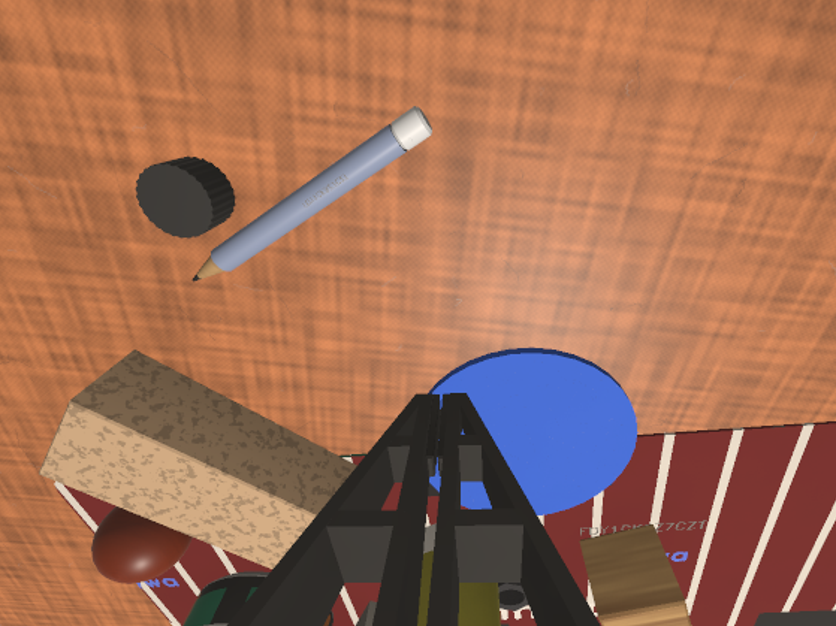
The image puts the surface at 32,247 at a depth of 15.5 centimeters.
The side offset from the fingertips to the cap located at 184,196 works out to 8.2 centimeters to the left.
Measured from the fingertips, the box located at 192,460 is 11.2 centimeters away.
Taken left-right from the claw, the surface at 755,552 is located 17.1 centimeters to the right.
